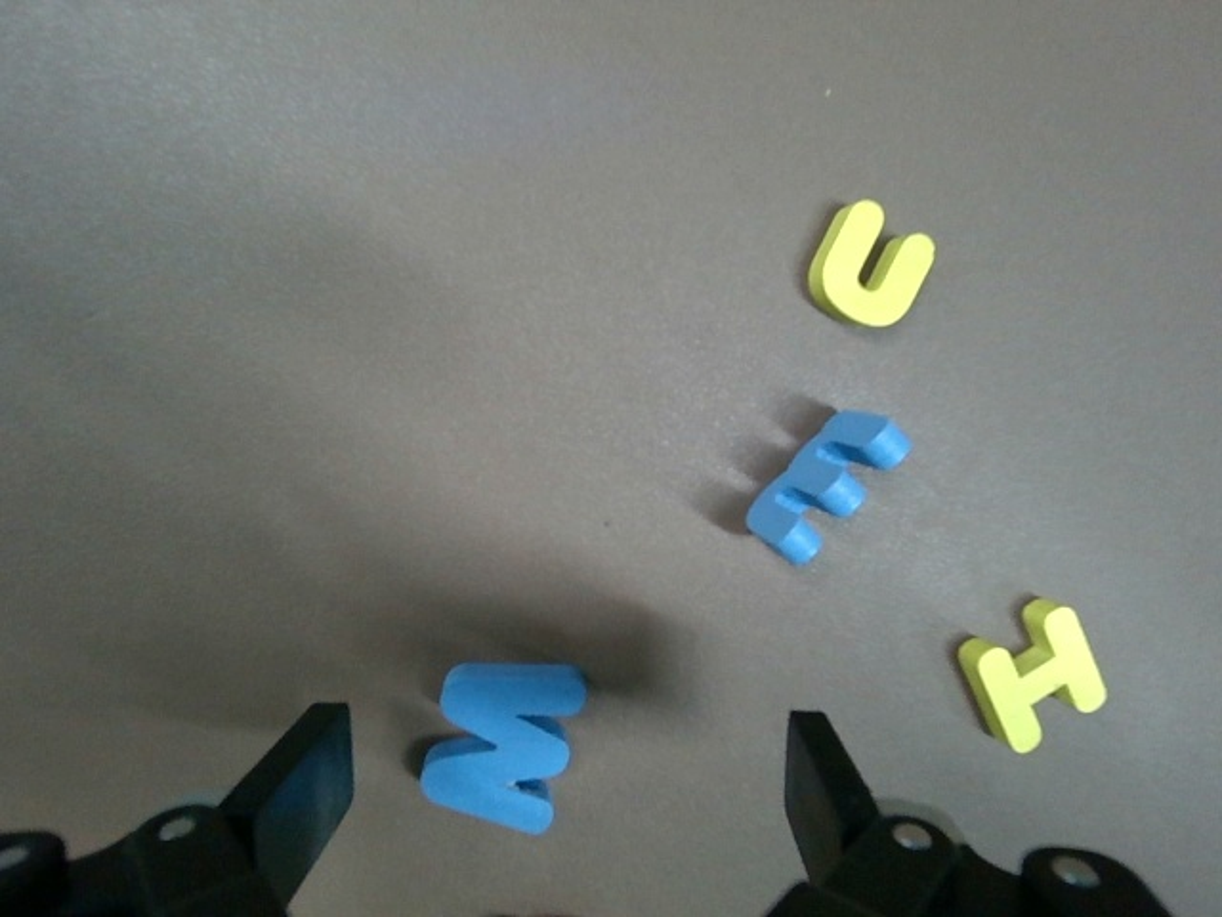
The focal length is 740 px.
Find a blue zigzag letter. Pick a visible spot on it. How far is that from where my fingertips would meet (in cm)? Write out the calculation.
Where the fingertips would meet: at (570, 746), depth ≈ 16.4 cm
Blue zigzag letter: at (485, 774), depth ≈ 16.6 cm
Forward = object depth - fingertip depth = 16.6 - 16.4 = 0.2 cm
Right of the fingertips ≈ -1.9 cm
Down from the fingertips ≈ 0.7 cm
Total distance = √(forward² + right² + down²) = √(0.2² + (-1.9)² + 0.7²) = 2.0 cm
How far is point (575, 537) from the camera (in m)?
0.17
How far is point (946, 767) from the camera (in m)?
0.20
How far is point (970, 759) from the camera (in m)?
0.20
